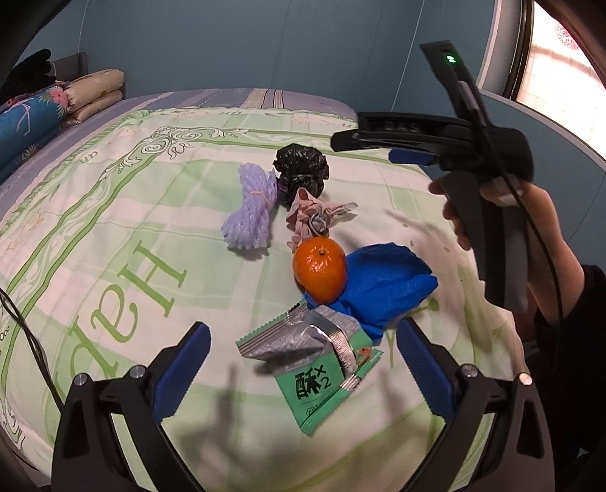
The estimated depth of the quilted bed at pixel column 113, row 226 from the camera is 21.9 centimeters.
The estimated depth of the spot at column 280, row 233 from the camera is 25.7 centimeters.
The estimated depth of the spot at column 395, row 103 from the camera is 130.0 centimeters.
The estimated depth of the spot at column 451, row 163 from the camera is 13.6 centimeters.
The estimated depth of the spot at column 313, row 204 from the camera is 24.4 centimeters.
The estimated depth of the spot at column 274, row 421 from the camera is 12.2 centimeters.
